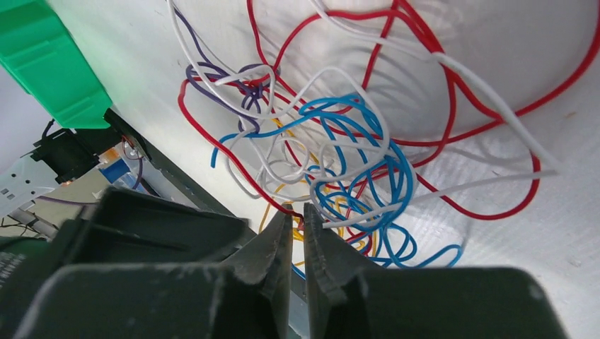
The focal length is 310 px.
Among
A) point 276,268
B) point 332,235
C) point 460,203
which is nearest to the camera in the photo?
point 276,268

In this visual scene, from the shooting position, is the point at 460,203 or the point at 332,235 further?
the point at 460,203

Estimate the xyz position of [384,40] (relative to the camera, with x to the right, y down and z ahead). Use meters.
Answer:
(0.028, -0.044, 0.102)

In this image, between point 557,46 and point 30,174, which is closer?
point 557,46

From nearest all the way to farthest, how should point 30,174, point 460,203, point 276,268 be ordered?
point 276,268 < point 460,203 < point 30,174

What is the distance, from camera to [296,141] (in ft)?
0.587

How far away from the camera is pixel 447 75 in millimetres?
96

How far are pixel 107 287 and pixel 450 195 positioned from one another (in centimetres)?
12.6

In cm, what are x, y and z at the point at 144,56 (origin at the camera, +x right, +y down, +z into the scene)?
(-13.7, -10.1, 26.6)

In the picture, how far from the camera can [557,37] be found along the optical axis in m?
0.073

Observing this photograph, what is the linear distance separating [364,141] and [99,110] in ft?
1.605

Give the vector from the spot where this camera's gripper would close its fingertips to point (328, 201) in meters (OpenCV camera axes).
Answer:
(0.019, 0.000, 0.039)

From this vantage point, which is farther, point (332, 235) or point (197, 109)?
point (197, 109)

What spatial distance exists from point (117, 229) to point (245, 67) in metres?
0.113

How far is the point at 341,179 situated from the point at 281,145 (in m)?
0.060

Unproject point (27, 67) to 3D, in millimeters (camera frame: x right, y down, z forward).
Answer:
(-335, -129, 372)

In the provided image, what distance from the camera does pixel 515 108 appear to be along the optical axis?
89 millimetres

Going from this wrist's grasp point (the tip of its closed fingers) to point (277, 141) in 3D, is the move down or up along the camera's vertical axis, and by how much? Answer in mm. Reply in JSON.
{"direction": "up", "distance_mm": 37}

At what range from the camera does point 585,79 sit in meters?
0.074

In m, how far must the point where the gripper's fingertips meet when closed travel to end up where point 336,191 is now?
0.039

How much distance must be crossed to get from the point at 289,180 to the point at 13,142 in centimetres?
88.5

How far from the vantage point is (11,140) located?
0.737m

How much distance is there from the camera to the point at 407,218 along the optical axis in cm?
15.9

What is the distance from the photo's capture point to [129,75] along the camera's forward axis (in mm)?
331

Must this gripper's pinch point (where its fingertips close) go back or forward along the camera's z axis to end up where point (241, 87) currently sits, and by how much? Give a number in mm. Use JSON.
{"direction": "forward", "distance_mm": 20}

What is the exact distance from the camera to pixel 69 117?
1.453 ft

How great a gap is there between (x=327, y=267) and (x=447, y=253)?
10.7cm
